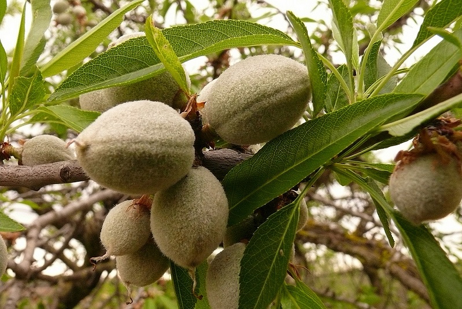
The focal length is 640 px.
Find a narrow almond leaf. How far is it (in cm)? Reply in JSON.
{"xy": [149, 61], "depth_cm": 20.3}
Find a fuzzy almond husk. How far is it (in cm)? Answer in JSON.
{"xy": [136, 148], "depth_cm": 17.0}
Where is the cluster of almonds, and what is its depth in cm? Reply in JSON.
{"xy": [169, 165], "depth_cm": 17.6}
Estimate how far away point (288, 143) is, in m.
0.19
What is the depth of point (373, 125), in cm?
17.7
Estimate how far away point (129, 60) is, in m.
0.20
